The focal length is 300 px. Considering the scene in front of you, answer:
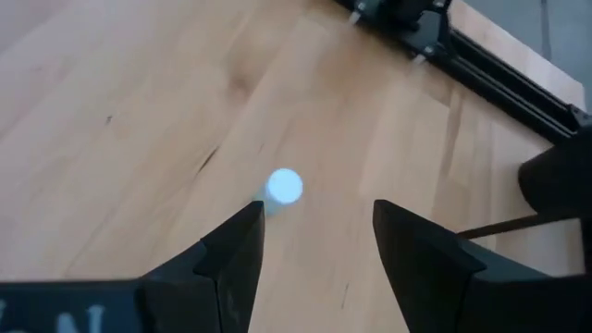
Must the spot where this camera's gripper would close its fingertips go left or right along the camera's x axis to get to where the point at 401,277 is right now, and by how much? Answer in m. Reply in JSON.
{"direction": "right", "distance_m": 0.021}

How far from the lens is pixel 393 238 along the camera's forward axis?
0.10 metres

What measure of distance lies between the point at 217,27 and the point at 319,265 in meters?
0.28

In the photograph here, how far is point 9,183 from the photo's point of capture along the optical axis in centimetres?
22.0

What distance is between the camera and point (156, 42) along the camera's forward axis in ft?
0.99

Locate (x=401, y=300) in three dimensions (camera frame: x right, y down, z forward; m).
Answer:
(0.033, 0.042, 0.093)

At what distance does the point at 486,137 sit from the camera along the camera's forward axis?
417 millimetres

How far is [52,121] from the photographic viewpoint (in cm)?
24.4

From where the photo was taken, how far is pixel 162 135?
270 millimetres

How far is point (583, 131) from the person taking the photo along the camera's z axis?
1.140 ft

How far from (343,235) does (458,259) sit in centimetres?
23.3

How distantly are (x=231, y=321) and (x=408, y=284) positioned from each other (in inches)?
2.00

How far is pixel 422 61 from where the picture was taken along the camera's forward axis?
427mm

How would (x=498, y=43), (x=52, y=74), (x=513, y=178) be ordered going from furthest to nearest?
(x=498, y=43), (x=513, y=178), (x=52, y=74)

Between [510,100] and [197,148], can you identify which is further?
[510,100]

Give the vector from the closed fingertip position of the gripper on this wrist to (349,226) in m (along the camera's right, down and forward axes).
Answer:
(0.042, 0.044, 0.189)

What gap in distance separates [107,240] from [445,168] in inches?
14.28

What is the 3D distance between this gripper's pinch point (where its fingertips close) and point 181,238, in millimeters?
176

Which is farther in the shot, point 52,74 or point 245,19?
point 245,19

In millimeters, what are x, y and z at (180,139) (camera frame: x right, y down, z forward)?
(-106, -23, 275)

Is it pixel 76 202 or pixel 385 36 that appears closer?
pixel 76 202

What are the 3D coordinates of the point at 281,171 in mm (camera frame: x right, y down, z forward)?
(-11, 6, 228)

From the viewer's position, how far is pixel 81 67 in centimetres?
26.9

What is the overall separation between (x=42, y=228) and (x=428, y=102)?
43.2cm

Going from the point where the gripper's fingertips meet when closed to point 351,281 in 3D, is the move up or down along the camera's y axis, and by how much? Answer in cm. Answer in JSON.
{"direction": "down", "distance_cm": 9.1}

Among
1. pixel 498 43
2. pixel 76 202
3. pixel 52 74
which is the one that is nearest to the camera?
pixel 76 202

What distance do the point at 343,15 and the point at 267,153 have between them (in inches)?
9.63
